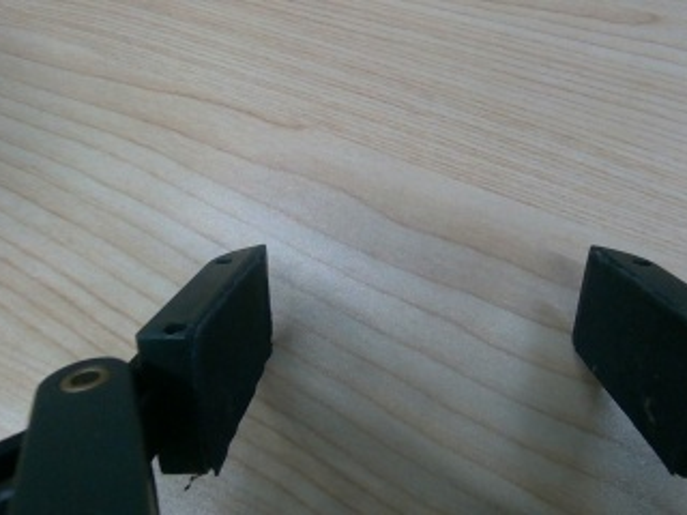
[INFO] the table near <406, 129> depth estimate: 13.8 cm.
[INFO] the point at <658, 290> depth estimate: 6.9 cm.
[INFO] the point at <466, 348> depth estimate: 10.5 cm.
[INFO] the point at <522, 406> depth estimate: 9.8 cm.
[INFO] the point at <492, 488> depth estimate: 9.1 cm.
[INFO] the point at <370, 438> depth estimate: 9.8 cm.
